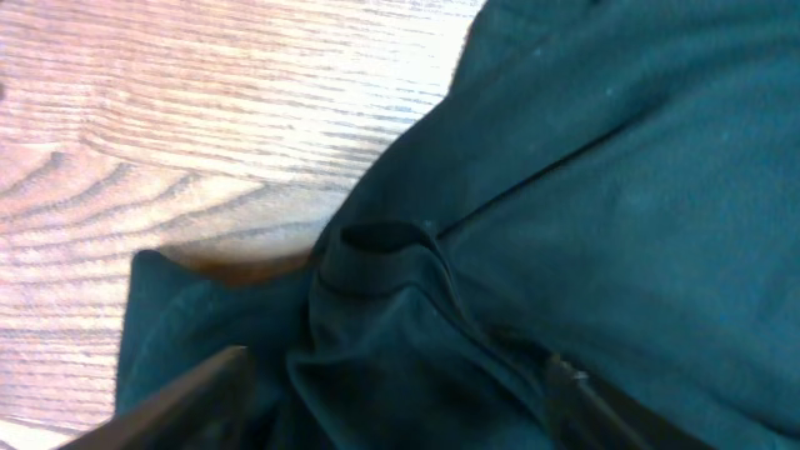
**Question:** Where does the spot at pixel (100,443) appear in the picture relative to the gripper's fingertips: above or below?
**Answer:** In the picture, the spot at pixel (100,443) is below the gripper's fingertips.

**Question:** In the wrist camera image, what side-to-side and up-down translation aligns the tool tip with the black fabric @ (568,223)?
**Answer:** The gripper is lined up with the black fabric @ (568,223) once it moves 2.7 inches to the right and 0.0 inches up.

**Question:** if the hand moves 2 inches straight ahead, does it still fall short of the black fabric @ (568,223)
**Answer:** yes

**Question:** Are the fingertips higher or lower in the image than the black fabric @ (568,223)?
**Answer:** In the image, the fingertips appear lower than the black fabric @ (568,223).

